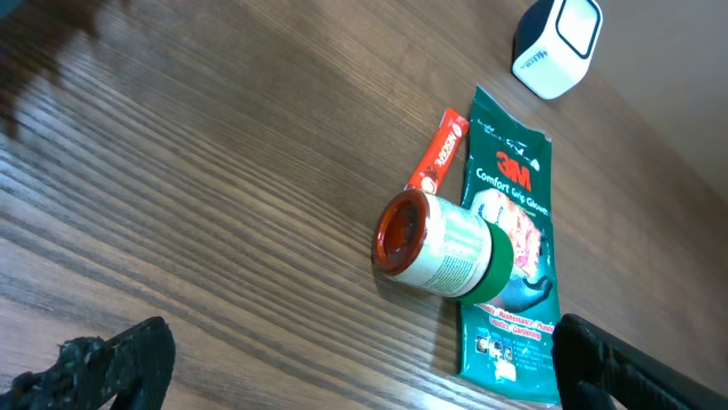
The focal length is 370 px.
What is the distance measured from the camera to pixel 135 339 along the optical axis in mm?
80

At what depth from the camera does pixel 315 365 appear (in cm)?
23.2

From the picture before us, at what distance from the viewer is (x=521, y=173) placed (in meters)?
0.399

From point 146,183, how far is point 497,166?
0.313 m

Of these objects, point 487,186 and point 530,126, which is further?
point 530,126

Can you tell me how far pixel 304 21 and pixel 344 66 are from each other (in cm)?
5.1

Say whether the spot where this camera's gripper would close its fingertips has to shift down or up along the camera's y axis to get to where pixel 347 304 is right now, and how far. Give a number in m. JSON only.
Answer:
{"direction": "down", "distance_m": 0.035}

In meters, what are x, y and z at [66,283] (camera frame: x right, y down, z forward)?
(-0.147, 0.038, 0.179)

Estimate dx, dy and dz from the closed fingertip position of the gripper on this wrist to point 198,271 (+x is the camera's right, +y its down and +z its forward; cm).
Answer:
(-9.6, 0.4, 11.7)

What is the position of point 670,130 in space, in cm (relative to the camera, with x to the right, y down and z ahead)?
(62.3, -15.4, 74.6)

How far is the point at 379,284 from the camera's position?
27.6cm

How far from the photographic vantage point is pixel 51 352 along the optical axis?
169 millimetres

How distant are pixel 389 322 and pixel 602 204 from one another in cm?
40.9

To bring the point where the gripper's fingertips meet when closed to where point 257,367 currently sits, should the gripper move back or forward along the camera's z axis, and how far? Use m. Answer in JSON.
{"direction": "forward", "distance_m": 0.118}

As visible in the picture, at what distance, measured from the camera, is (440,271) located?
24.0 centimetres

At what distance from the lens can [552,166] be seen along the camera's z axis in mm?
472

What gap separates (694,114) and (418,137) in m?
0.687

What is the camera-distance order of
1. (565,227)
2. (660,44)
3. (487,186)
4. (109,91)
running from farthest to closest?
(660,44) > (565,227) > (487,186) > (109,91)

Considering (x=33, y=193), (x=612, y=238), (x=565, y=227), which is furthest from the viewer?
(x=612, y=238)

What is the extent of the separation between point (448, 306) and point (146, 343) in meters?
0.258

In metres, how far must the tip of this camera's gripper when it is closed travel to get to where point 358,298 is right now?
0.170

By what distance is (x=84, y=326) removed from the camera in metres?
0.178

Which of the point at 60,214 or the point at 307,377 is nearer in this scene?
the point at 60,214

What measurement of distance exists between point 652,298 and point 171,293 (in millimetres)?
600

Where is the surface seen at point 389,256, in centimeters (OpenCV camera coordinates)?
(1.7, 3.6, 25.9)

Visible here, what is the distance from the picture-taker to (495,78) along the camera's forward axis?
46.5cm

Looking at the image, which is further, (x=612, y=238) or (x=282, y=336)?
(x=612, y=238)
